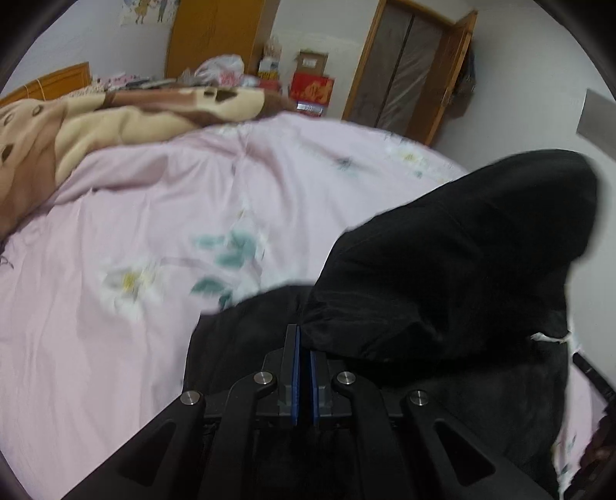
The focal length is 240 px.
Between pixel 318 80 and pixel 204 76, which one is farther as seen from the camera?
pixel 318 80

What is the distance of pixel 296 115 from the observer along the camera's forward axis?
28.88 inches

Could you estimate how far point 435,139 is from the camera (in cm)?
204.4

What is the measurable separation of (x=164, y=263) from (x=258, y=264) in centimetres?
10.9

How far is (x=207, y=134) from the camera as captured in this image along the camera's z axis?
0.475m

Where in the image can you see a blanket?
[116,115]

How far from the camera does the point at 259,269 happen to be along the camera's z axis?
0.255 m

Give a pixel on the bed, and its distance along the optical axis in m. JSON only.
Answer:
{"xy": [154, 215], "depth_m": 0.290}

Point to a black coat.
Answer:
(443, 250)

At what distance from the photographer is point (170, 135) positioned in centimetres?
44.9

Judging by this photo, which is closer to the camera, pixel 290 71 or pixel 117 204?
pixel 117 204

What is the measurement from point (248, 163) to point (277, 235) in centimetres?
22.3

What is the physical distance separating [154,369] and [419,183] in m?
0.666

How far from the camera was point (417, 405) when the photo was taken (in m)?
0.060

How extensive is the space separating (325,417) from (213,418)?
35mm

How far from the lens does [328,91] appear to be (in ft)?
5.992

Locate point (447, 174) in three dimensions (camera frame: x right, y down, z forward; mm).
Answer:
(503, -334, 688)

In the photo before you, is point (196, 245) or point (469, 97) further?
point (469, 97)

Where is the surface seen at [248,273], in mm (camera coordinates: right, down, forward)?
(-61, 5, 248)

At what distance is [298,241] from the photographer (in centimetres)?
29.9
